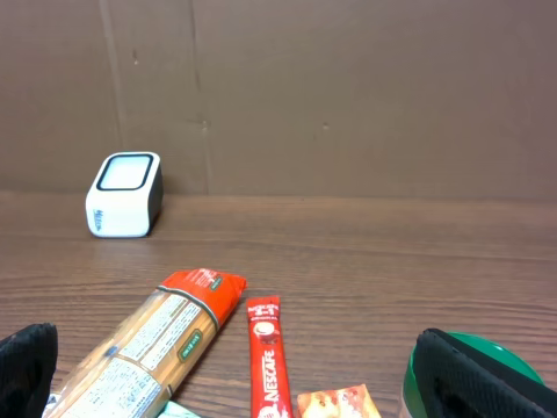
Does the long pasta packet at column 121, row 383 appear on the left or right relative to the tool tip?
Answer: Left
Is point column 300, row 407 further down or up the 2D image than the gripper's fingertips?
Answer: Down
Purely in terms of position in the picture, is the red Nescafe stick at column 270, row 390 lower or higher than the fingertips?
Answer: Lower
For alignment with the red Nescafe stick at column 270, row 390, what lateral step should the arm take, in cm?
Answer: Right: 2.6 cm
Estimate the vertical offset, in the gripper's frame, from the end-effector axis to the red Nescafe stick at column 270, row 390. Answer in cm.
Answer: Down: 17.1 cm
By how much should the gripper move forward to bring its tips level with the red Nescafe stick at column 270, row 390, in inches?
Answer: 5.0 in
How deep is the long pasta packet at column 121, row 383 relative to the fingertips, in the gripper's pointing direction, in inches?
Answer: 4.5 in
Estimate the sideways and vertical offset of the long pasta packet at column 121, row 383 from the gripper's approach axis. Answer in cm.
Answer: Left: 8.1 cm / down: 15.0 cm
